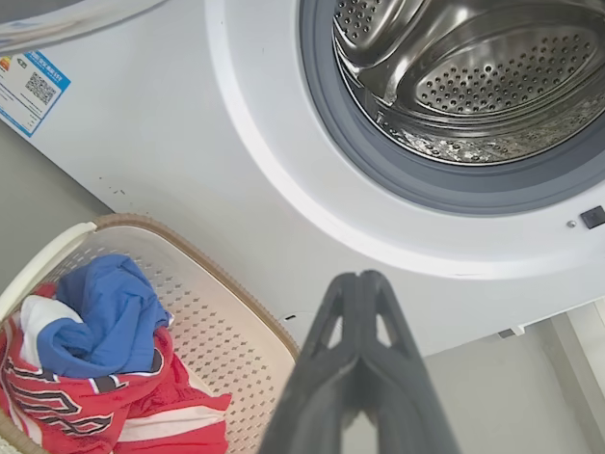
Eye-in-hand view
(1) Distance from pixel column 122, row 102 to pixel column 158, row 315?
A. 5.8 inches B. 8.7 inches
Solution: B. 8.7 inches
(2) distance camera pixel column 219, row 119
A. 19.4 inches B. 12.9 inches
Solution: A. 19.4 inches
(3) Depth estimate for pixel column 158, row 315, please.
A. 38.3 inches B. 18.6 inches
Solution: B. 18.6 inches
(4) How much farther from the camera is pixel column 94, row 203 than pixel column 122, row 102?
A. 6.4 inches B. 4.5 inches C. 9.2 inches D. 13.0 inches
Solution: B. 4.5 inches
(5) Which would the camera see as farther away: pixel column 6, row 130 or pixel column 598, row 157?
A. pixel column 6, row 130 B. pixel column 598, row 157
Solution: A. pixel column 6, row 130
